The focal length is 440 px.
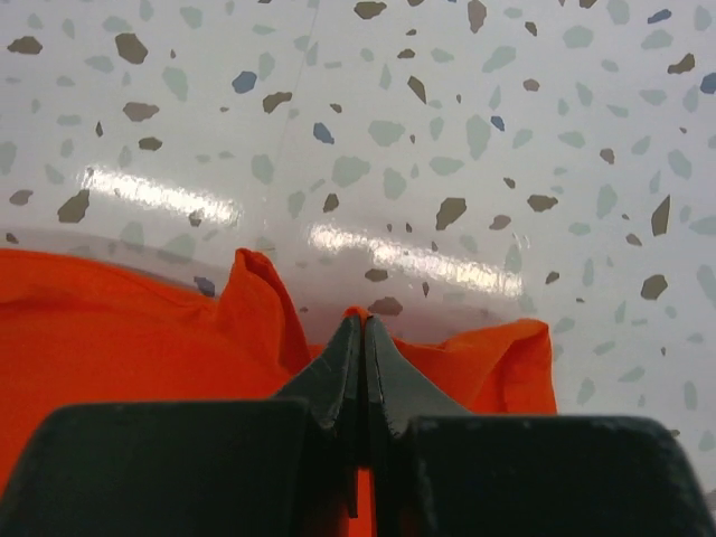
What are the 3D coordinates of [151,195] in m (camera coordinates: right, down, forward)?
(-0.131, -0.049, 0.266)

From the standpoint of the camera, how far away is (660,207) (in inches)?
10.98

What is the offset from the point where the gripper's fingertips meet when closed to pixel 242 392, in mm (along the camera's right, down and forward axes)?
(-72, 51, 110)

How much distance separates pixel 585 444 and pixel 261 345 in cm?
23.6

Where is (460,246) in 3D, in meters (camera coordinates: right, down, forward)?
(0.058, -0.018, 0.274)

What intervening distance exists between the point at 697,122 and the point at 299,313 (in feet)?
0.922

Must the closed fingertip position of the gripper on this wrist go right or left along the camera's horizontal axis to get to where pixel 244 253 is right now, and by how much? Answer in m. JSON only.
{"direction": "left", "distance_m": 0.067}

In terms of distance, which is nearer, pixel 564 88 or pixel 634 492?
pixel 634 492

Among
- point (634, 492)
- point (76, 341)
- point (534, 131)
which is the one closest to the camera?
point (634, 492)

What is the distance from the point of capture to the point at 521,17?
272mm

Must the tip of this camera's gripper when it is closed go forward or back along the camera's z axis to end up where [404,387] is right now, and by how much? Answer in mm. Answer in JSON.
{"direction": "back", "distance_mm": 63}

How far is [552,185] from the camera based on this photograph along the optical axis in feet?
0.904

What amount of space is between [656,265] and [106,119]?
0.355 metres

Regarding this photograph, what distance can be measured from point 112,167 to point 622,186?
31.7cm

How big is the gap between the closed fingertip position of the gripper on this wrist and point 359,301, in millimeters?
124

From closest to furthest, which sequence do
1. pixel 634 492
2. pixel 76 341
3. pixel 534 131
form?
pixel 634 492 < pixel 76 341 < pixel 534 131

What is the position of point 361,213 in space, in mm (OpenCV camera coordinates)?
(-3, -38, 271)

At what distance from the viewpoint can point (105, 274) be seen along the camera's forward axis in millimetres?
243

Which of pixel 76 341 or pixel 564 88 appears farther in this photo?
pixel 564 88

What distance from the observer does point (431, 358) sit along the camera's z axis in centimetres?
24.7

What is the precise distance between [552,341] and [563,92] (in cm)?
15.7

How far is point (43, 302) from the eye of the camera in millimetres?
242

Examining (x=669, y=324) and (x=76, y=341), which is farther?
(x=669, y=324)

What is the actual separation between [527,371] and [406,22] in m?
0.226

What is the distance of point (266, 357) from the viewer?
25.5cm

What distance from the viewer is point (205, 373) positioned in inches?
10.13

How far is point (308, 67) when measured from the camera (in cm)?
26.7
